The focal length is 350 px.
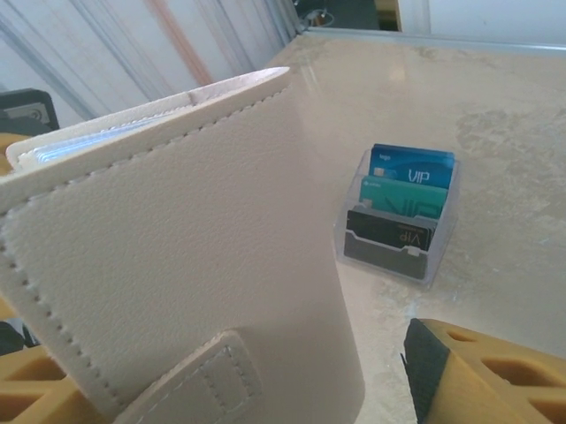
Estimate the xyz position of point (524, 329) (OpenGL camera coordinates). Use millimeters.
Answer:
(207, -102, -293)

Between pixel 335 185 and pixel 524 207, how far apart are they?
21.4cm

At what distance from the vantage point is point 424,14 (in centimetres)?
66.1

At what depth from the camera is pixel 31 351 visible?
0.237 ft

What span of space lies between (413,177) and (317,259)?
32.0 centimetres

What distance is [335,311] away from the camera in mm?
82

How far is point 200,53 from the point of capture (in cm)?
72.2

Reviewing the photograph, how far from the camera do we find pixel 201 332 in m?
0.062

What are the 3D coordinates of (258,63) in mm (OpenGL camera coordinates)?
(-52, 346, -819)

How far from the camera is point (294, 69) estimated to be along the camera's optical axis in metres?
0.703

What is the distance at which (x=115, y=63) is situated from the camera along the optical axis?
626mm

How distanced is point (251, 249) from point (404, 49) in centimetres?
64.2

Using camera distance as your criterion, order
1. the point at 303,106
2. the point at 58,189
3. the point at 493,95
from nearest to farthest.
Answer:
the point at 58,189, the point at 493,95, the point at 303,106

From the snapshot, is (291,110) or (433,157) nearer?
(291,110)

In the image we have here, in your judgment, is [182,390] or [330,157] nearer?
[182,390]

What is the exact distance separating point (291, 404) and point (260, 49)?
2.754 ft

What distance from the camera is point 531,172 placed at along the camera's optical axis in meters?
0.374
